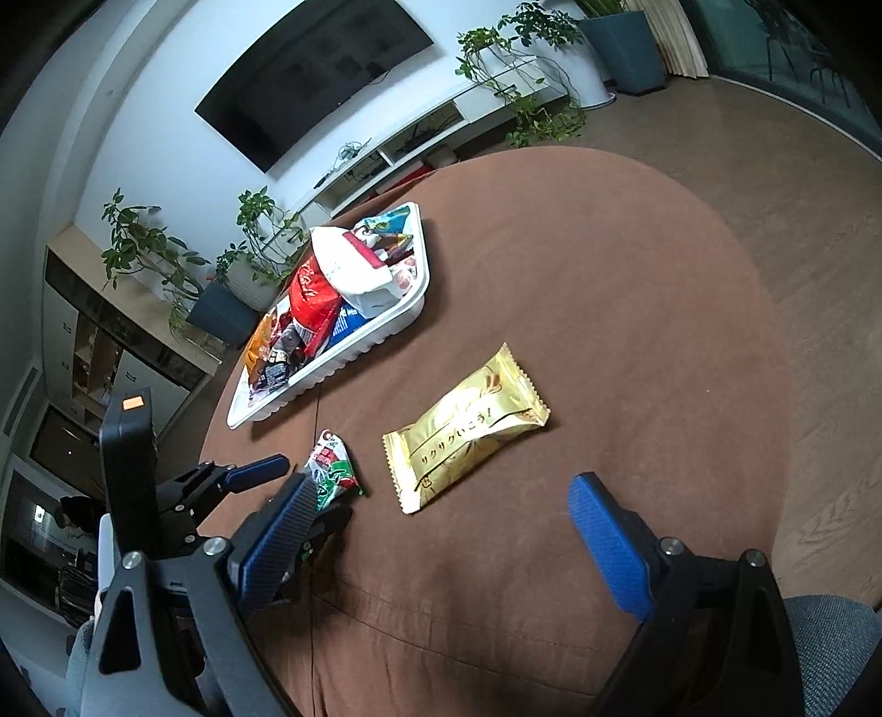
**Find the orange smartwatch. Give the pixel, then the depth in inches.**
I don't see the orange smartwatch anywhere in the frame.

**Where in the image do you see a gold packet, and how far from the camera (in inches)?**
<469, 425>, 6 inches

